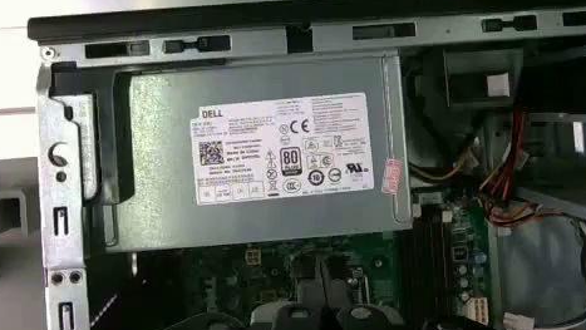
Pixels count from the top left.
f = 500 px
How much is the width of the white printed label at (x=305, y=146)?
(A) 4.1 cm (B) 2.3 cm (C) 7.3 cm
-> (A)
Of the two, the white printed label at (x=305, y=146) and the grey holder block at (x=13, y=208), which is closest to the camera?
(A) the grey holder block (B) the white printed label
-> (B)
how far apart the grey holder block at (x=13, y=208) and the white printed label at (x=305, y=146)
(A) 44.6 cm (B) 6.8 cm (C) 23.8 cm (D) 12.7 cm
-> (C)
